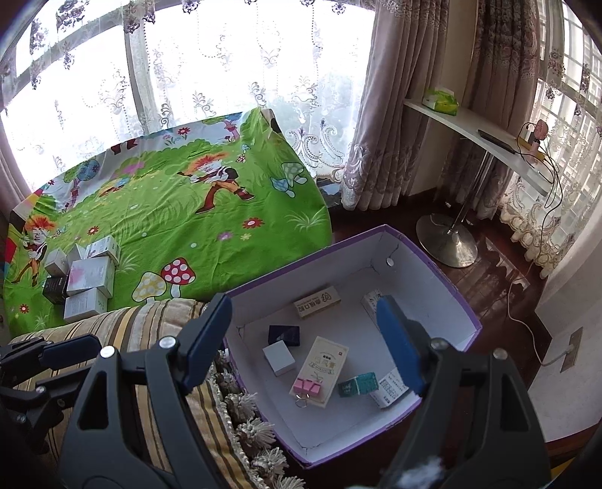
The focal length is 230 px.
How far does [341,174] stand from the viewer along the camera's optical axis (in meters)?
1.212

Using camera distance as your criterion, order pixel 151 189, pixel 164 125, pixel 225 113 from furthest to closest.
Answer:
pixel 225 113, pixel 164 125, pixel 151 189

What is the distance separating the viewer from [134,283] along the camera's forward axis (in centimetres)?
29.0

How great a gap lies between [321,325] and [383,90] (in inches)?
33.26

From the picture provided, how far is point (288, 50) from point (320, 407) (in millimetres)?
1010

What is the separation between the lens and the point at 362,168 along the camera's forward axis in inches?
39.94

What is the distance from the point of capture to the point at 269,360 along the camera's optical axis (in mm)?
284

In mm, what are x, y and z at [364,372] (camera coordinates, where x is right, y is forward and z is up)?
(93, 306, -216)

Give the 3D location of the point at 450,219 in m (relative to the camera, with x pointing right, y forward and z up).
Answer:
(0.947, 1.292, 0.095)

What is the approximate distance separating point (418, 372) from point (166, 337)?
0.093 m

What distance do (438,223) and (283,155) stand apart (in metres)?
1.209

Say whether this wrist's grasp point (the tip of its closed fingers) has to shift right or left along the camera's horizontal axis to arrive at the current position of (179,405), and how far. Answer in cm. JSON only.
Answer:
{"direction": "left", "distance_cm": 3.6}

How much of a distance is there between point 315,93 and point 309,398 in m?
0.965

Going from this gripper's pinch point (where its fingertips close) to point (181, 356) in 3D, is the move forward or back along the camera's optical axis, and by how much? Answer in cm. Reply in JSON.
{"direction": "back", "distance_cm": 6.3}

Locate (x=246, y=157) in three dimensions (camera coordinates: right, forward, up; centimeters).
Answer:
(-14.2, 53.1, 18.6)

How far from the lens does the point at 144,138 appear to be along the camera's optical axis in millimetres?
595

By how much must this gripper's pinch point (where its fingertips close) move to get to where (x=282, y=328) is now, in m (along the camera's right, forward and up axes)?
(-0.035, 0.212, -0.112)

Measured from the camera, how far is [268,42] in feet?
1.980

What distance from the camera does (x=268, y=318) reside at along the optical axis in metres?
0.364

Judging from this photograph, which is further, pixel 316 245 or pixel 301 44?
pixel 301 44

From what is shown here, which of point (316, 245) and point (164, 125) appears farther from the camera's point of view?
point (164, 125)

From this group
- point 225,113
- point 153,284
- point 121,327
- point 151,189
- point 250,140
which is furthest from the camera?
point 225,113

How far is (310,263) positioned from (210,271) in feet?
0.486

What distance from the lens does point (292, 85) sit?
2.524 feet

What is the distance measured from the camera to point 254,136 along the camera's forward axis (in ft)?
1.824

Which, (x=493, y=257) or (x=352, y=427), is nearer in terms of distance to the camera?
(x=352, y=427)

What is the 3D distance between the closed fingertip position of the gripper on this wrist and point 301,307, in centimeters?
26.1
